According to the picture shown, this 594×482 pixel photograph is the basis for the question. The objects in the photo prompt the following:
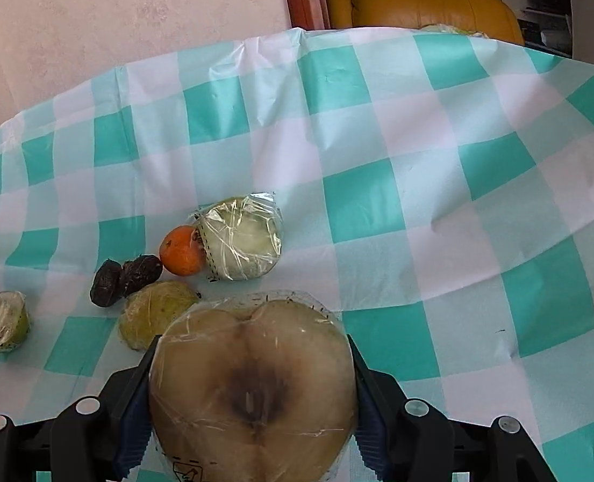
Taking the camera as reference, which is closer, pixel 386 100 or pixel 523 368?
pixel 523 368

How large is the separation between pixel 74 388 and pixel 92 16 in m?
0.75

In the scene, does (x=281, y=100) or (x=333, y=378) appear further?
(x=281, y=100)

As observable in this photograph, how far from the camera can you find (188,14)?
0.52m

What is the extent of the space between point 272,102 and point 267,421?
260mm

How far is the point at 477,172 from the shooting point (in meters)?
0.22

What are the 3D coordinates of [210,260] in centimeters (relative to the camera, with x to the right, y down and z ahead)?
(-6.2, 1.4, 23.1)

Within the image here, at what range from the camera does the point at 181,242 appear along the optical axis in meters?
0.24

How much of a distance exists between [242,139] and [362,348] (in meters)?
0.20

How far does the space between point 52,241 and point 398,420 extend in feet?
1.19

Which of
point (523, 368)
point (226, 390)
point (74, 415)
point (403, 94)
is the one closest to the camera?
point (74, 415)

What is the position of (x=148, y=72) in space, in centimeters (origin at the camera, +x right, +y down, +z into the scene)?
(-13.9, -16.9, 27.2)

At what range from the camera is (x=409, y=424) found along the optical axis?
0.07 metres

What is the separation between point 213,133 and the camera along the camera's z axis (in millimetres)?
282

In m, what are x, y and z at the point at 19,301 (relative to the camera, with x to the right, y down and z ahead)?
(-0.238, 0.050, 0.208)

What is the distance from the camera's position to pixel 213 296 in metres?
0.24

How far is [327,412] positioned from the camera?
8.2 cm

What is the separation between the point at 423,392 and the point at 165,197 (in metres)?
0.26

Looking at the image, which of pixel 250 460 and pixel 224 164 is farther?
pixel 224 164

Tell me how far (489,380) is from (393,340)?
69mm

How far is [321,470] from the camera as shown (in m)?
0.07

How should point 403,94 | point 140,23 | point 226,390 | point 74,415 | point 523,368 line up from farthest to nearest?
point 140,23 > point 403,94 > point 523,368 > point 226,390 > point 74,415

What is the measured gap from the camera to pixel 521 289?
0.17 meters
